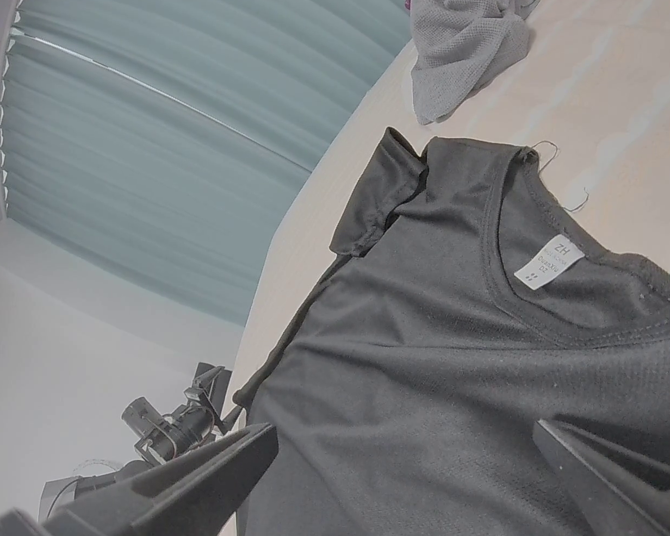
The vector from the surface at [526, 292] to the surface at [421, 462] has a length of 110 mm.
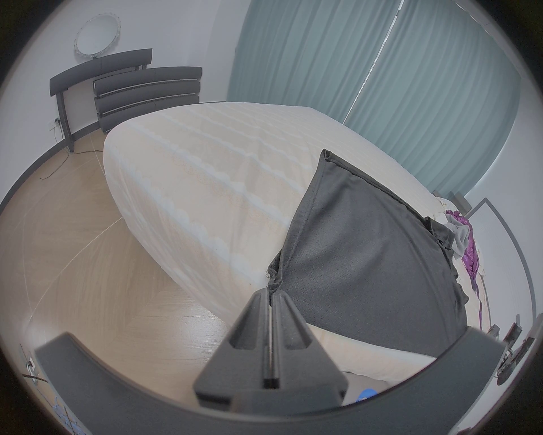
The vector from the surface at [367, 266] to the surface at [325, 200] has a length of 110 mm.
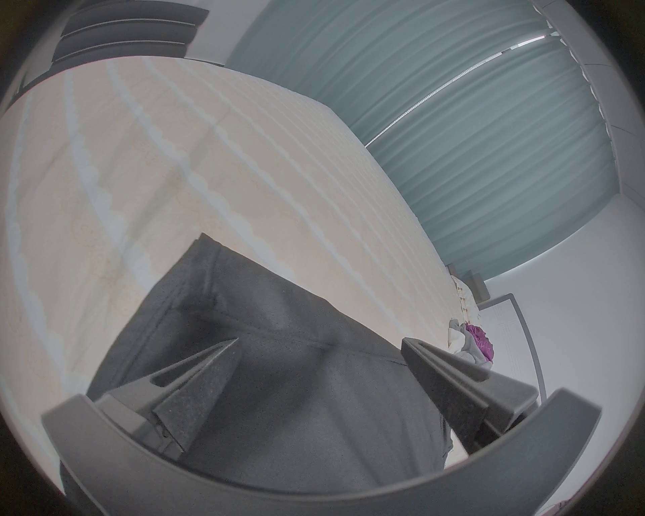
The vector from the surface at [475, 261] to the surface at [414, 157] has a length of 1139 mm.
